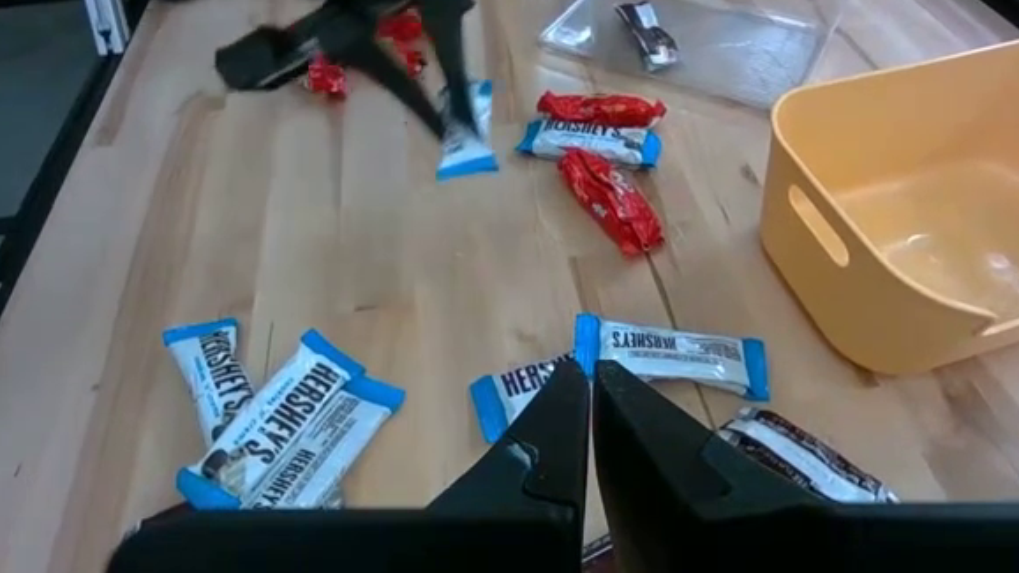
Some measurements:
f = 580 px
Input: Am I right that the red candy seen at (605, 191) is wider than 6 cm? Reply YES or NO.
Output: NO
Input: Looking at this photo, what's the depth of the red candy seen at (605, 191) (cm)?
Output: around 33.9 cm
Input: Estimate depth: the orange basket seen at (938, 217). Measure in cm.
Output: around 33.3 cm
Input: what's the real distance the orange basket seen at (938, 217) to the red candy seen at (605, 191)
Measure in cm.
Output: around 19.5 cm
